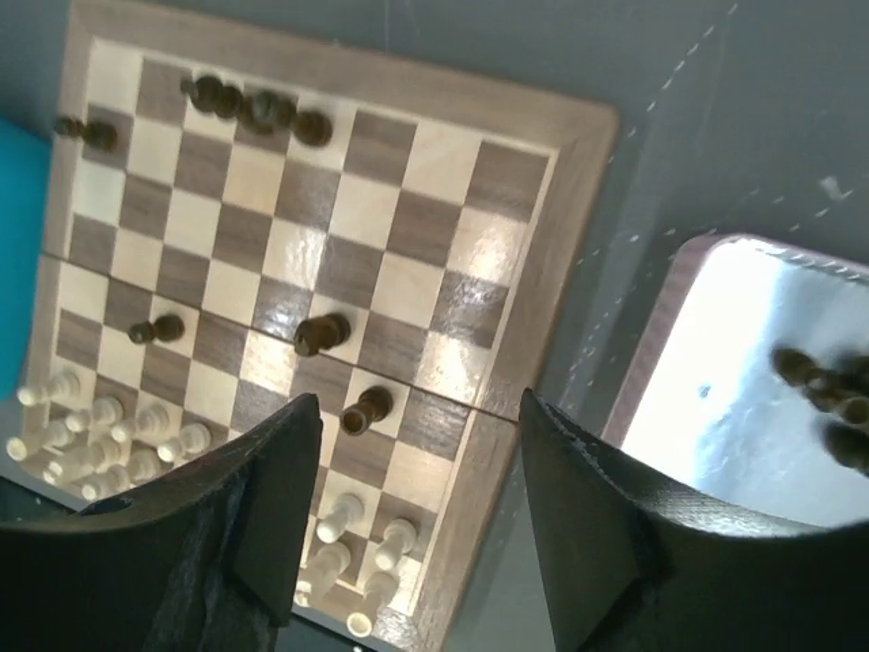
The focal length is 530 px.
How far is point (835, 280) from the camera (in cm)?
22.8
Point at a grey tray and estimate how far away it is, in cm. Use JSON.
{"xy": [704, 410], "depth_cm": 24.9}
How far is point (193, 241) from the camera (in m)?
0.278
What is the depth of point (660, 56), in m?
0.234
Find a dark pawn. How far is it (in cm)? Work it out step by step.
Position in the image: (167, 329)
Endpoints: (127, 331), (183, 327)
Span in pixels = √((183 − 127)² + (331 − 327)²) = 56 px
Real span ≈ 2.7 cm
Depth = focal length × real span ÷ span in pixels = 530 × 2.7 ÷ 56 = 25.6 cm
